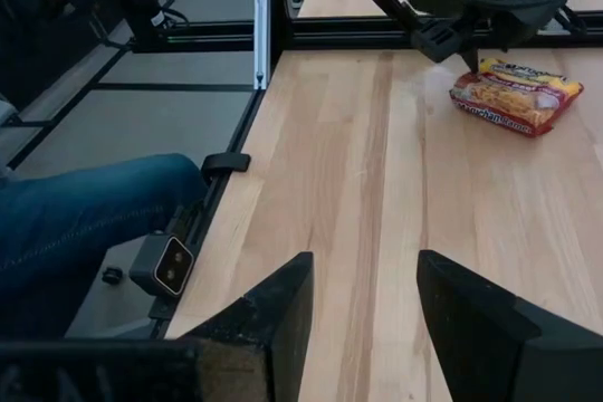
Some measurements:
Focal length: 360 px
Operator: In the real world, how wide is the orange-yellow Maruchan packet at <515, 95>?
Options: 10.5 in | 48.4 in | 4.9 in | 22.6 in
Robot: 4.9 in
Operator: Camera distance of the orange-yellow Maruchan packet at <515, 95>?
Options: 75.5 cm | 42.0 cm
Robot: 42.0 cm
